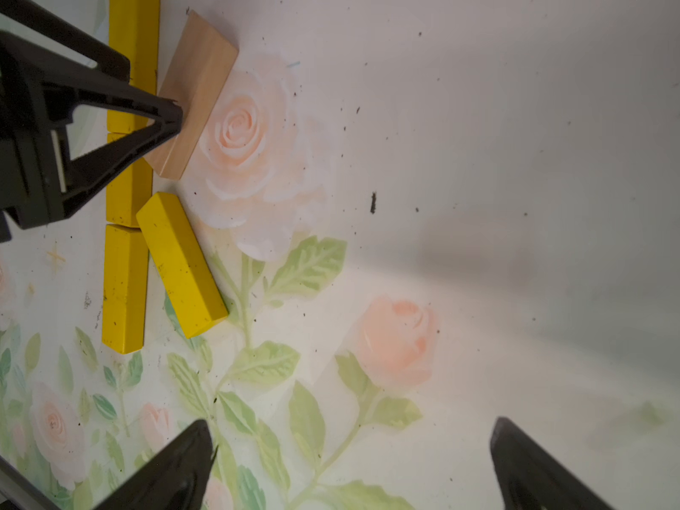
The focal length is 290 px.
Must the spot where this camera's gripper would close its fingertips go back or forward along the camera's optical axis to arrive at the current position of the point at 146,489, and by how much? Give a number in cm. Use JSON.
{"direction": "back", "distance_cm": 2.8}

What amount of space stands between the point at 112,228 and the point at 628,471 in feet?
1.091

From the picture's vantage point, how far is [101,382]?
27.4cm

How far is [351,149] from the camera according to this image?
0.516ft

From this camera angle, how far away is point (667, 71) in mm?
103

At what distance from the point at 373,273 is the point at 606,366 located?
10.8 cm

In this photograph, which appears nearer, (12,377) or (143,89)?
(143,89)

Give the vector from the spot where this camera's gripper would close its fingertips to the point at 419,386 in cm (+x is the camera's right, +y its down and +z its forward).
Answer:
(3.8, 1.1, 5.5)

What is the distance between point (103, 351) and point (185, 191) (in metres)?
0.175

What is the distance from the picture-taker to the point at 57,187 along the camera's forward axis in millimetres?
135

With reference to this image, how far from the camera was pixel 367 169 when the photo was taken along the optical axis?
0.154 meters

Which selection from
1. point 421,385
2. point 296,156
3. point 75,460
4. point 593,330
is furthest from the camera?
point 75,460

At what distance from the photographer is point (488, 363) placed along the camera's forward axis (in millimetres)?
133

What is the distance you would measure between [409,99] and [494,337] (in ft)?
0.380

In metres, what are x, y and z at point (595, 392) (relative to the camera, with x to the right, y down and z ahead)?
(0.110, 0.055, 0.116)

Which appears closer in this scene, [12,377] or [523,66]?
[523,66]

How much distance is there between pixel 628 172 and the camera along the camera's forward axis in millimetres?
109

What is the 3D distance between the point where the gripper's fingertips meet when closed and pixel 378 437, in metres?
0.082

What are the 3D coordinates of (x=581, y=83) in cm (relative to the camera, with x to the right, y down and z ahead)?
(9.8, -6.5, 11.4)

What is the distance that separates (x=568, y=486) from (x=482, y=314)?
0.254ft

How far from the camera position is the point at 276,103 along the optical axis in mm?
177

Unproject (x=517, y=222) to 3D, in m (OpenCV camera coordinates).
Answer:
(0.080, -0.014, 0.126)

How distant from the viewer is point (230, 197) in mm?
196

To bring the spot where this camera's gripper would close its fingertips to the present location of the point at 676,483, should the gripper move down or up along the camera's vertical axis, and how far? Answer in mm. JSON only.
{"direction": "down", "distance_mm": 31}

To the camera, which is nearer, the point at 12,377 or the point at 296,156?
the point at 296,156

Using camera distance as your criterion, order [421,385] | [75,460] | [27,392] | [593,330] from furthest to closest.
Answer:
[27,392]
[75,460]
[421,385]
[593,330]

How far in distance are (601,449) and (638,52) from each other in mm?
150
